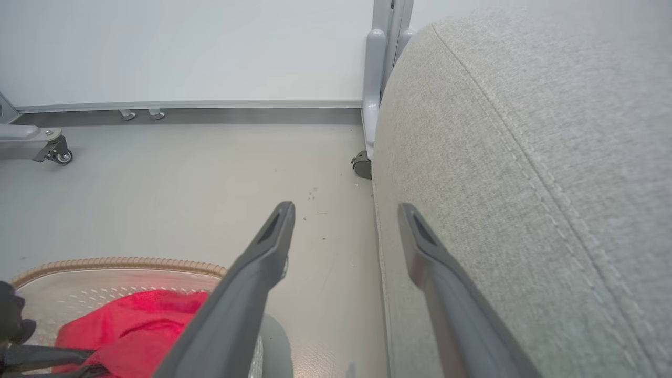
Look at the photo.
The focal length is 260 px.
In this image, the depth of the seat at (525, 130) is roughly 13.6 cm.
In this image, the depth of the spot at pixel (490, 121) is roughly 15.4 cm.
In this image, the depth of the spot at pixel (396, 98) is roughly 28.1 cm.
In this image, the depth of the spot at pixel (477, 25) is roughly 22.3 cm.
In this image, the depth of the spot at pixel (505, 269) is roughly 11.3 cm.
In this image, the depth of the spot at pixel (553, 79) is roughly 14.8 cm.
